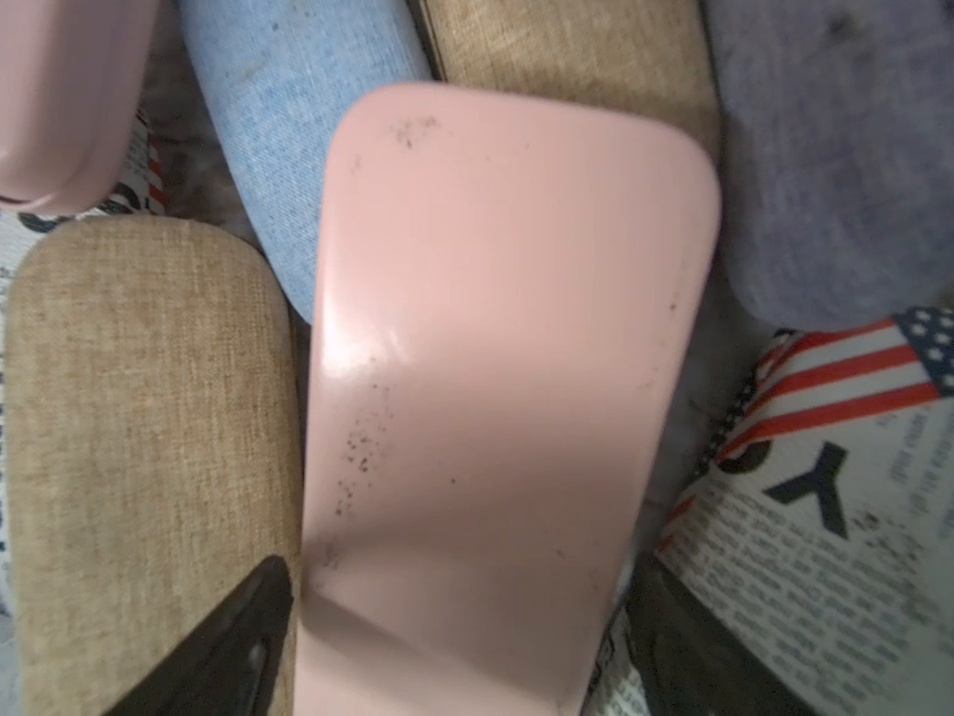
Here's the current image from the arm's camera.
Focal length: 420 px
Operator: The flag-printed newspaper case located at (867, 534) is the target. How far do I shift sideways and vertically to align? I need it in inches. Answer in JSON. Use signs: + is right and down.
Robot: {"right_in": 3.3, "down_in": -0.6}
